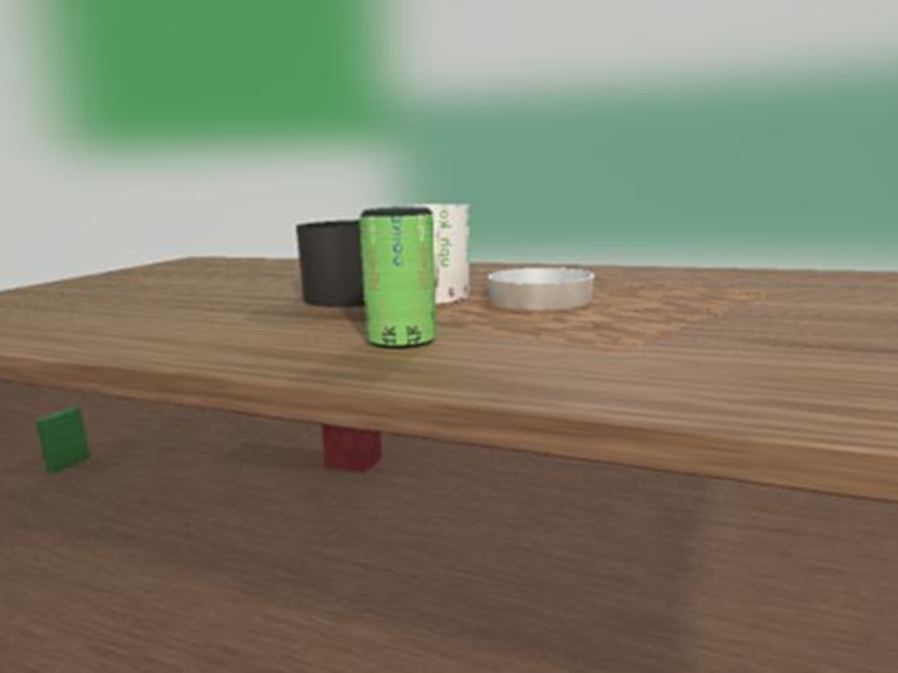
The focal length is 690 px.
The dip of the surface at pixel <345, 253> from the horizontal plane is 89°.
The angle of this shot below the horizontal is 13°.
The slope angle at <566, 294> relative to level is 87°.
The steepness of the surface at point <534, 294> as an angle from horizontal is 87°.
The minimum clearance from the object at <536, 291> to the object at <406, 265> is 153 mm.
